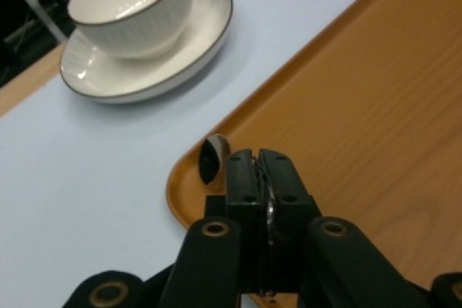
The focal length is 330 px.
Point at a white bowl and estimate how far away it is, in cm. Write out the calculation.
Position in the image: (131, 18)
Endpoints: (75, 22), (185, 22)
Span in pixels = 185 - 75 = 110 px
Real span: about 9.1 cm
Distance from the camera = focal length * real span / span in pixels = 330 * 9.1 / 110 = 27.3 cm
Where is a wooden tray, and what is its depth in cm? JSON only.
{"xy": [401, 108], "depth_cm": 22.7}
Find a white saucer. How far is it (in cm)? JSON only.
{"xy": [111, 80], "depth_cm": 32.3}
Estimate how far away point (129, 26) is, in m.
0.262
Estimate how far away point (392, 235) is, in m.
0.186
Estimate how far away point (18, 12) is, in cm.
172.5
